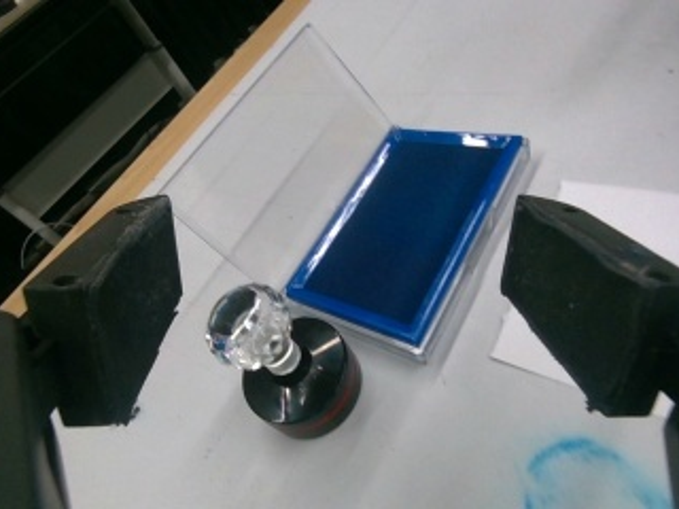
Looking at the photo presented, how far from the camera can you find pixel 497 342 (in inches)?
8.12

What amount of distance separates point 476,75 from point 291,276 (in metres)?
0.198

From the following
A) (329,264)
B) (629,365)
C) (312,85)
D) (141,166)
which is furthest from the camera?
(141,166)

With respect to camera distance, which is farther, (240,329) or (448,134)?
(448,134)

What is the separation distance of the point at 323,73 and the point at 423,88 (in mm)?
97

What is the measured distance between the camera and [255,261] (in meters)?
0.296

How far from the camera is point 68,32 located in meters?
1.473

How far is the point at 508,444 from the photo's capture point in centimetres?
18.1

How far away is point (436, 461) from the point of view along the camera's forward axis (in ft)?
0.611

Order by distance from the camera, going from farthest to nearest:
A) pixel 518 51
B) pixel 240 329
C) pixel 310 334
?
pixel 518 51, pixel 310 334, pixel 240 329

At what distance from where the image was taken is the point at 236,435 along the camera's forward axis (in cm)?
22.6

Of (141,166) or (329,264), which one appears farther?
(141,166)

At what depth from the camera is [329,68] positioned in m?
0.280

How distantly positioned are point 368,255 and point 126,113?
1.721 m

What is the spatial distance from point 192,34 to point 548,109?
1.868 meters

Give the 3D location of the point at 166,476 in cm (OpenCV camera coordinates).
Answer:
(-8.8, 11.2, 22.7)

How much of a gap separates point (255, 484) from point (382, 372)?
0.078 meters

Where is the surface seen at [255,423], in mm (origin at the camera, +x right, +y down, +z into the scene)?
(-42, 84, 227)

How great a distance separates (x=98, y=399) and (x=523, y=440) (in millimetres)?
160

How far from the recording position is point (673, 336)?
7.5 centimetres

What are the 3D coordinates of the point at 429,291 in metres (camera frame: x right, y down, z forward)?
(0.042, 0.017, 0.218)

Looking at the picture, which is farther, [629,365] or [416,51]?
[416,51]

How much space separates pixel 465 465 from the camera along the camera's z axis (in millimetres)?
181
